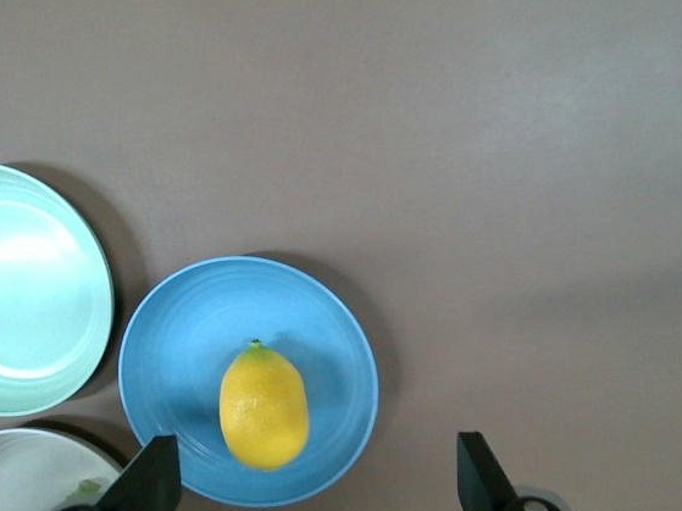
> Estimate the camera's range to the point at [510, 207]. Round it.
0.34 meters
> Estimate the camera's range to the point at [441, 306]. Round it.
0.36 meters
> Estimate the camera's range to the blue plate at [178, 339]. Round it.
0.37 meters
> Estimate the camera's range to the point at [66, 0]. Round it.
0.36 meters
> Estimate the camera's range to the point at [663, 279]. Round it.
0.33 meters
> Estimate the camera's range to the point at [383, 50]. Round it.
0.34 meters
